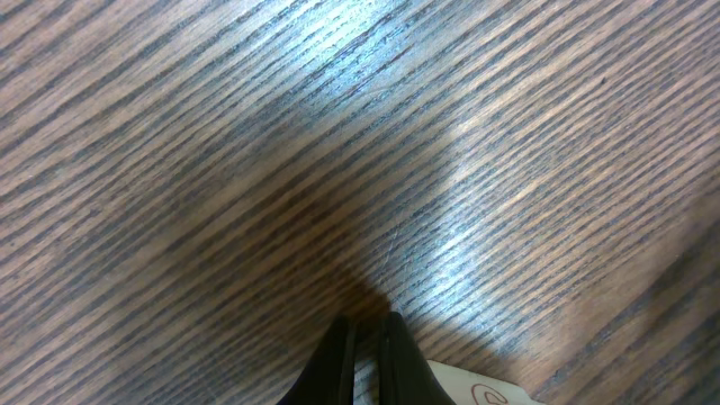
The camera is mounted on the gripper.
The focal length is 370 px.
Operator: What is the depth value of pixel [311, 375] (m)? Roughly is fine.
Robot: 0.06
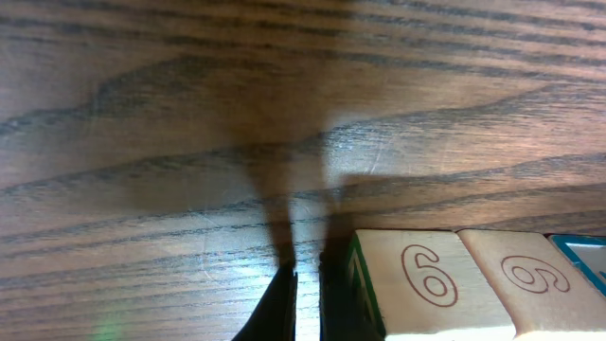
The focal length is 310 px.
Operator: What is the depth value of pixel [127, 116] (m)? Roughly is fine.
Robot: 0.06
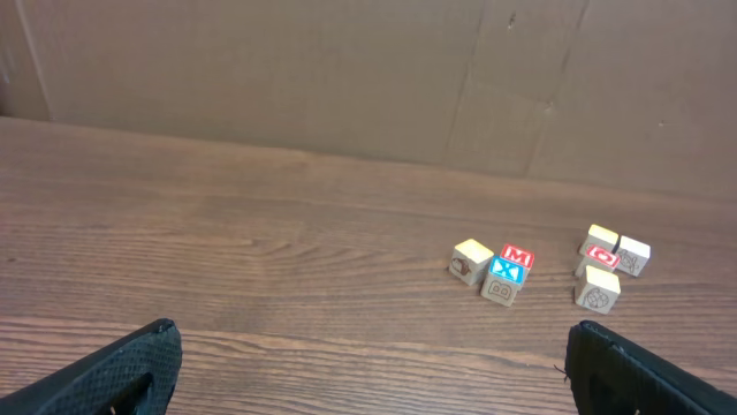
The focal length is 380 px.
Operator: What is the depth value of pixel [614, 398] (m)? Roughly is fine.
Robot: 0.07
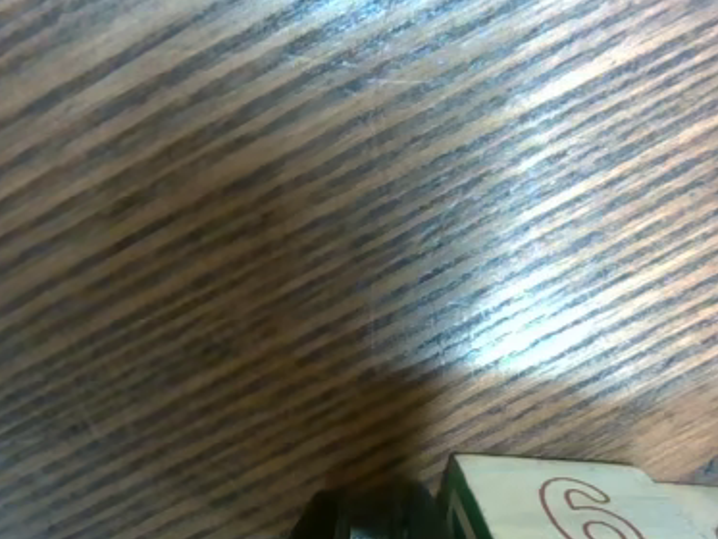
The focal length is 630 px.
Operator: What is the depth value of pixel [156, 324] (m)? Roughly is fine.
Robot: 0.08
